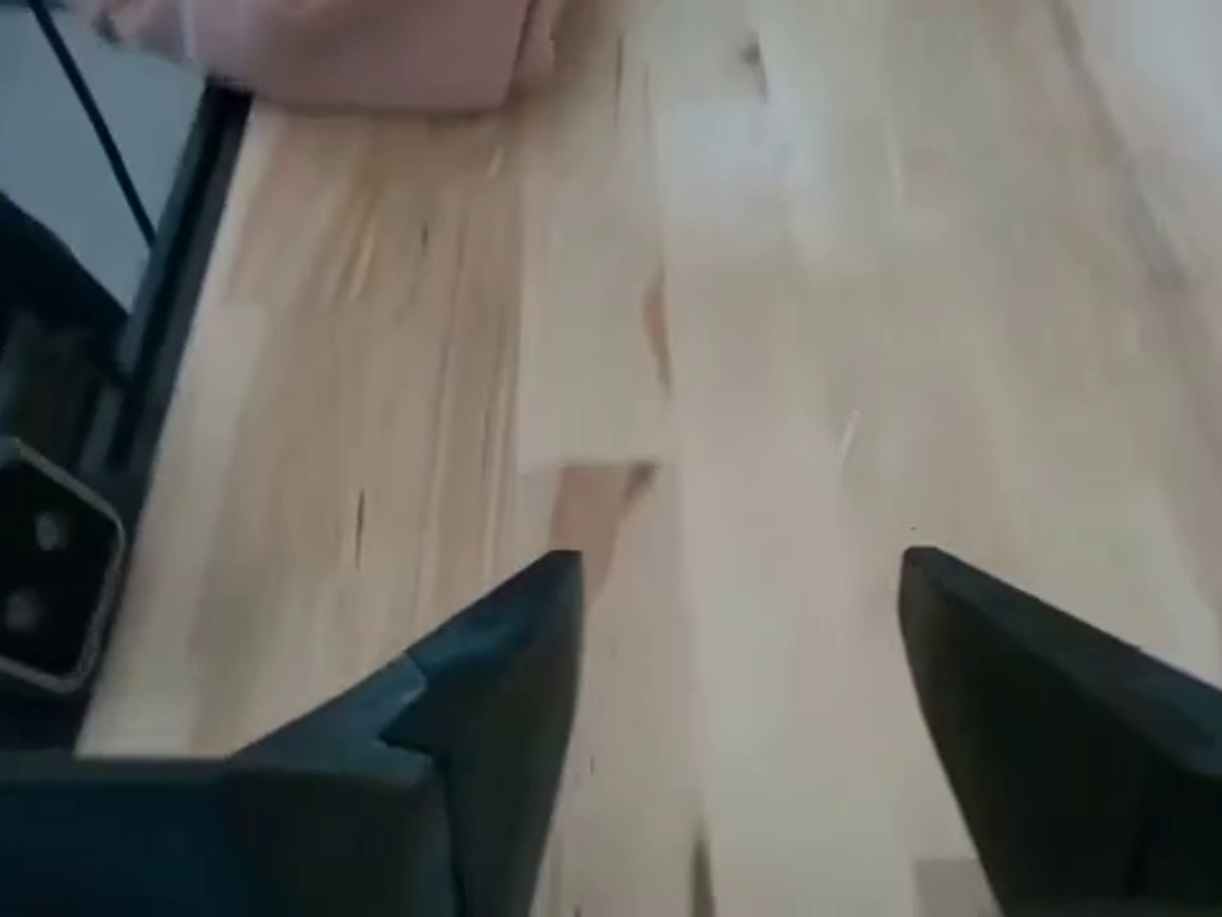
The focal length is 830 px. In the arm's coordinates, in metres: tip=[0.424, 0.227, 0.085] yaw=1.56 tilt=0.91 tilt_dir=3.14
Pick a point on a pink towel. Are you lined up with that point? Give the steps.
Pink towel: at (426, 54)
Spot straight below the gripper: (716, 748)
Gap right in the image ≈ -0.090 m
Gap up in the image ≈ 0.211 m
Image right, in the arm's axes = (cos(yaw), sin(yaw)) = (cos(1.56), sin(1.56)) = (0.011, 1.000)
Image up, in the arm's axes = (-sin(yaw), cos(yaw)) = (-1.000, 0.011)
Move = gap right × image right + gap up × image up = -0.090 × (0.011, 1.000) + 0.211 × (-1.000, 0.011) = (-0.212, -0.088) m
New position = tip + move = (0.424, 0.227) + (-0.212, -0.088) = (0.212, 0.139) m
Length of the move = √((-0.212)² + (-0.088)²) = 0.230 m
Lined up (within 0.02 m)? 0.230 ≥ 0.02, so no
